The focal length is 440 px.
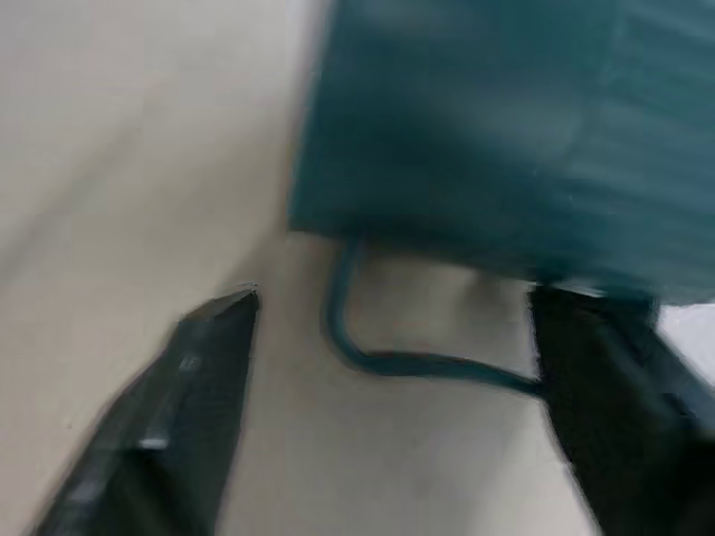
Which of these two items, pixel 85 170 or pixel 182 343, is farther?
pixel 85 170

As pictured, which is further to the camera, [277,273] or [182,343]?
[277,273]

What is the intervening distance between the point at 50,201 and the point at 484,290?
0.111 m

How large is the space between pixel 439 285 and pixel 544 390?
0.033 metres

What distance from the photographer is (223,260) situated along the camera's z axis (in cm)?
10.8

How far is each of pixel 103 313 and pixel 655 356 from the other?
0.110m

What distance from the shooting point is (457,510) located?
0.088m

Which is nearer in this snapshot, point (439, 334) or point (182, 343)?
point (182, 343)

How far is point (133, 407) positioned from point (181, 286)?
48 mm

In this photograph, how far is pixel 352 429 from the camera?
0.294ft

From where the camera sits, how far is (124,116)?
0.121 m

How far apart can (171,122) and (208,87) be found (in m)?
0.015

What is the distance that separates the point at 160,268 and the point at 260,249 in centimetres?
2.5

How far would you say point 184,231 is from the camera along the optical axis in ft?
0.363

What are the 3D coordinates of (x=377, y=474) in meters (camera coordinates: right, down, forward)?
(0.005, 0.041, 0.087)

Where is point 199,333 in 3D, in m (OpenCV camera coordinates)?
(-0.025, 0.011, 0.072)

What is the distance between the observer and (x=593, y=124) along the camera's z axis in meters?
0.062

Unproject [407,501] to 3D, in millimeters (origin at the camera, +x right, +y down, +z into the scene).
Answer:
(11, 47, 87)

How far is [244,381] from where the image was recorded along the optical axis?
8.3cm

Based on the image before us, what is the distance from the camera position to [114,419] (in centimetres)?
6.1

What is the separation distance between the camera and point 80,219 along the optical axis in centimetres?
10.9
